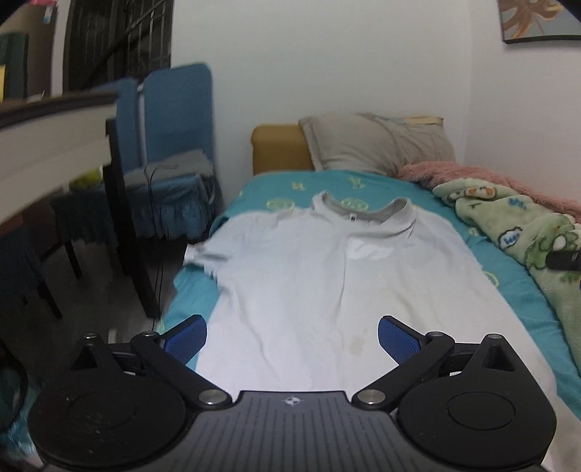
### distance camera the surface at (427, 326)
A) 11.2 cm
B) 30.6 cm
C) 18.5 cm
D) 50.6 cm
B

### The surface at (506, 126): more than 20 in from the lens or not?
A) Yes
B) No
A

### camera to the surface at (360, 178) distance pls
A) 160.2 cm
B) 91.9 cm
B

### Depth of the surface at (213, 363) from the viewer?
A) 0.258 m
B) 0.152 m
A

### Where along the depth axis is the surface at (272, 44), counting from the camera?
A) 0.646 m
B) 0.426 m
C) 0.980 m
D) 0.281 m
C

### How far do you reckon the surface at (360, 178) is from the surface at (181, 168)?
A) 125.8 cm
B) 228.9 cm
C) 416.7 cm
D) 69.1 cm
D

